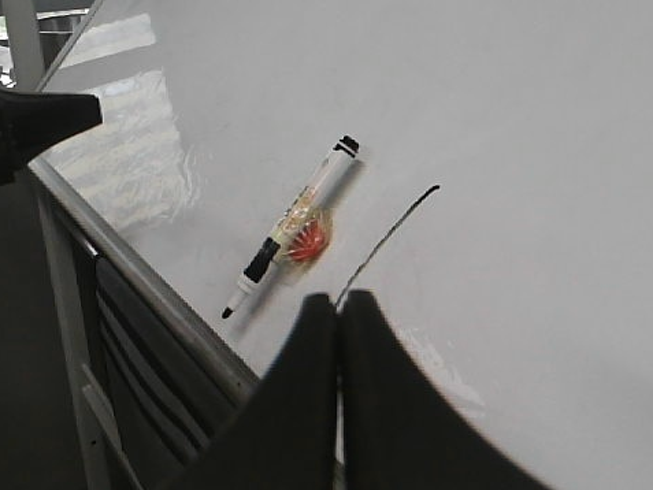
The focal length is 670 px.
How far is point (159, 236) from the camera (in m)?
0.57
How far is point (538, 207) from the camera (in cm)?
35.1
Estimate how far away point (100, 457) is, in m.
1.20
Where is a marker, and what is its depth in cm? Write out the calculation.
Pixel: (329, 174)
Endpoints: (222, 318), (354, 141)
Size in the image = sqrt((354 - 222)^2 + (318 - 141)^2) = 221 px
Physical size ≈ 14.7 cm
Distance = focal length * physical size / size in the image = 670 * 14.7 / 221 = 44.6 cm
